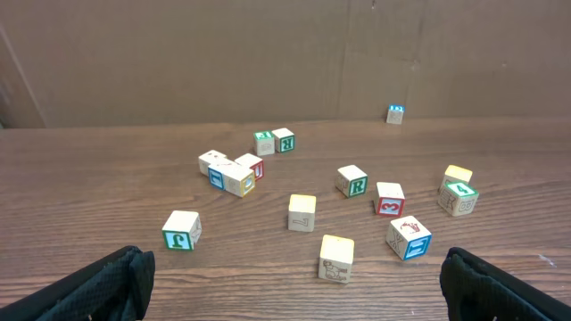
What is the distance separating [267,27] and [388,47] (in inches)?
9.40

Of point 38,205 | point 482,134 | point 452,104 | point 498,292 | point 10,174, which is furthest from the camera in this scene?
point 452,104

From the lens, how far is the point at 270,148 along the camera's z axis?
1.609ft

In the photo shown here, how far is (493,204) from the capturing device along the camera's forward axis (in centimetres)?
38.1

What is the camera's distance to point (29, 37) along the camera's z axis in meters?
0.548

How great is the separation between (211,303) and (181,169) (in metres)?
0.245

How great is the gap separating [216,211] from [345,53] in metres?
0.397

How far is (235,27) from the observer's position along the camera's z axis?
0.541 meters

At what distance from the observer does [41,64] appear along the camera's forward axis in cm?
57.5

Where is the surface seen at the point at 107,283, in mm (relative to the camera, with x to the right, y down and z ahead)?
(-46, 31, 74)

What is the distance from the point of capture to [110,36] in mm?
548

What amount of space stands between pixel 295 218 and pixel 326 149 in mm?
211

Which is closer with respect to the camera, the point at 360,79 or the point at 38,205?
the point at 38,205

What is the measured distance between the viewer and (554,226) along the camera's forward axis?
346mm

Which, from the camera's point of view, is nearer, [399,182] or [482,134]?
[399,182]

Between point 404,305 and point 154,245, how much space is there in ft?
0.858

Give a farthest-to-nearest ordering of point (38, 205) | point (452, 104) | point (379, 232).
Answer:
point (452, 104) → point (38, 205) → point (379, 232)

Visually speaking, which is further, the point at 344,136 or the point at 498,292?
the point at 344,136

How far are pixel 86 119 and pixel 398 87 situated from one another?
680 millimetres

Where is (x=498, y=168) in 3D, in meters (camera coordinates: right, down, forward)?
(0.337, 0.012, 0.457)

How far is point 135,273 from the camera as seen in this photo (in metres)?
0.086

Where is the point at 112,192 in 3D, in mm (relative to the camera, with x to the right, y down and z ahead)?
(-244, 43, 403)

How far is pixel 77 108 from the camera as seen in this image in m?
0.622
